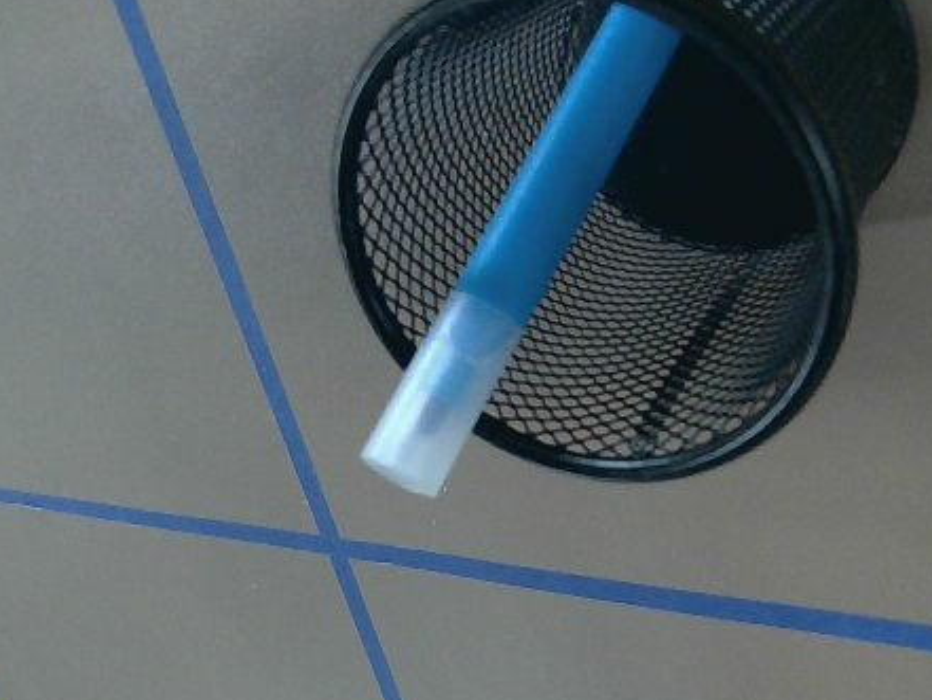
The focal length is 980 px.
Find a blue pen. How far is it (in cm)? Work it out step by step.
Location: (529, 248)
Edge pixels: (486, 230), (557, 268)
Apparent span = sqrt((557 - 486)**2 + (268 - 230)**2) = 81 px
Actual span ~ 1.5 cm
Distance = focal length * actual span / apparent span = 980 * 1.5 / 81 = 18.1 cm
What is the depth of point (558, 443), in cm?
19.0
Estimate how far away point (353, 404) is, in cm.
35.4
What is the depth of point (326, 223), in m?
0.316
